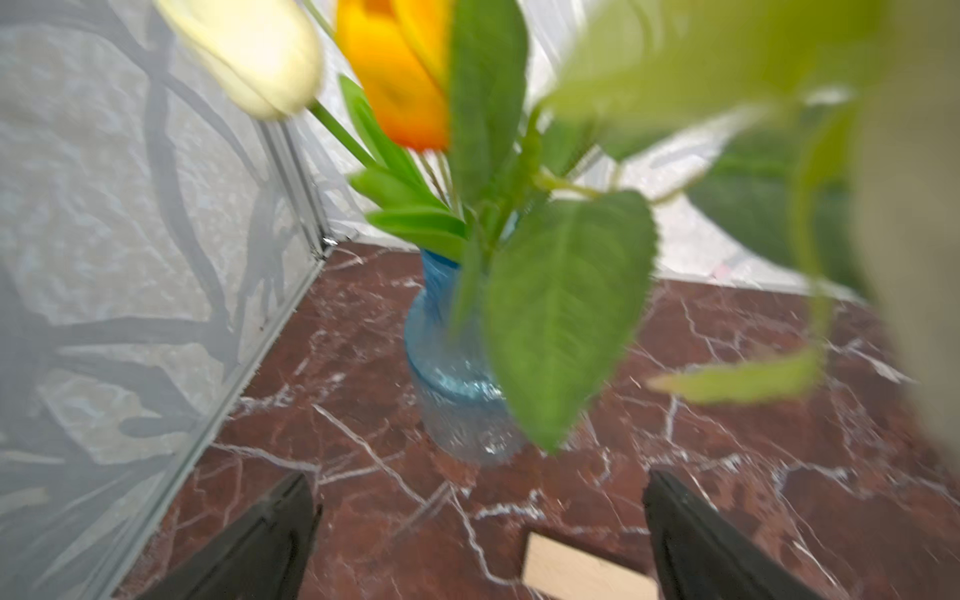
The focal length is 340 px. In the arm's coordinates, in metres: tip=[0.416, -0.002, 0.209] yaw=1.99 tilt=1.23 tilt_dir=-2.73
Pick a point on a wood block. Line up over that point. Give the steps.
Wood block: pixel (583, 572)
Spot straight below the gripper: (468, 579)
Gap right in the picture: about 0.081 m
Gap up in the picture: about 0.002 m
Picture right, in the arm's axes = (cos(yaw), sin(yaw)) = (cos(1.99), sin(1.99)) = (-0.407, 0.913)
Picture up, in the arm's axes = (-sin(yaw), cos(yaw)) = (-0.913, -0.407)
Move = gap right * picture right + gap up * picture up = 0.081 * (-0.407, 0.913) + 0.002 * (-0.913, -0.407) = (-0.035, 0.073) m
Goal = tip + move = (0.416, -0.002) + (-0.035, 0.073) = (0.381, 0.071) m
Distance to move = sqrt((-0.035)^2 + 0.073^2) = 0.081 m
Lined up before moving (within 0.02 m)? 0.081 >= 0.02, so no
